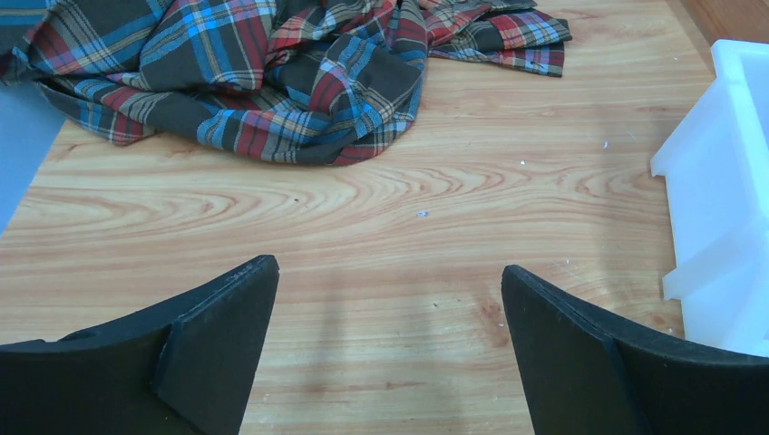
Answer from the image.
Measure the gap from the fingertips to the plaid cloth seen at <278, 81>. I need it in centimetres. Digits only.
21.5
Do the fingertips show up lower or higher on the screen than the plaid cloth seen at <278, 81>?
lower
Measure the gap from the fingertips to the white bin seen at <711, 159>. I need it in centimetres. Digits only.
19.1
